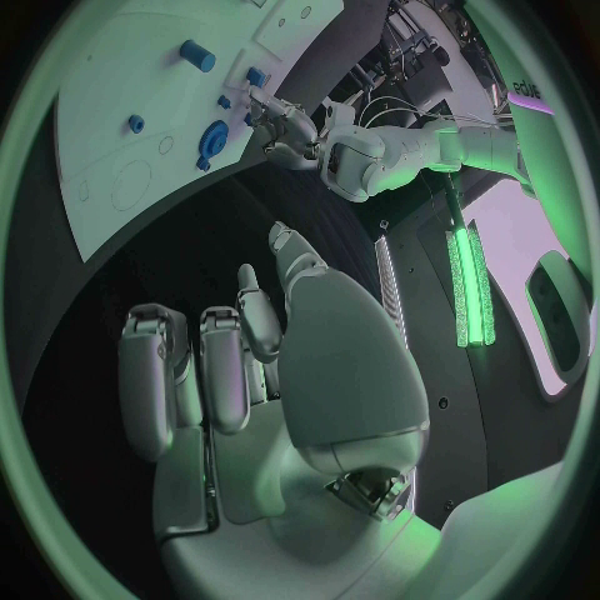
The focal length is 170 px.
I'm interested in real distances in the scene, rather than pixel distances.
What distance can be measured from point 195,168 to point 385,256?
9.135 ft

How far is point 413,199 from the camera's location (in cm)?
231.4

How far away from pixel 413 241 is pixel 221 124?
2.660 m

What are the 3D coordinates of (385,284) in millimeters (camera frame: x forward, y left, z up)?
(2178, -1271, 174)

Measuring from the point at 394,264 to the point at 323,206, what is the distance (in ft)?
4.463

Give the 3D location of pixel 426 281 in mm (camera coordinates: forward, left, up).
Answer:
(1588, -1506, 164)

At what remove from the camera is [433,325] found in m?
1.315

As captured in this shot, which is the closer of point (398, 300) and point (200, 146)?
point (200, 146)

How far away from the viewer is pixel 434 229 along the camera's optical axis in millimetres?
1789

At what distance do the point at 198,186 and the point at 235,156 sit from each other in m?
0.118

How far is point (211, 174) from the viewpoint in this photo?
0.332m

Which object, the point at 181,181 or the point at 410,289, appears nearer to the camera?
the point at 181,181

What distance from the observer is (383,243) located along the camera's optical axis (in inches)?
104.09

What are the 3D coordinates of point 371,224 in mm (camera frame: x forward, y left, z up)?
(2650, -1329, 1047)

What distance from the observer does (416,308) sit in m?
1.560

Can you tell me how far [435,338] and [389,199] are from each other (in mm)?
2079

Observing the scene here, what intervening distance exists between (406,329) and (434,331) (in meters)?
0.310

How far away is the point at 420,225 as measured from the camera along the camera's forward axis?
2.054m

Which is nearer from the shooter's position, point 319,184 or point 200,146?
point 200,146

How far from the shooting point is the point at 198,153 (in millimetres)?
226

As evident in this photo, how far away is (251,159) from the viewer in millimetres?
465
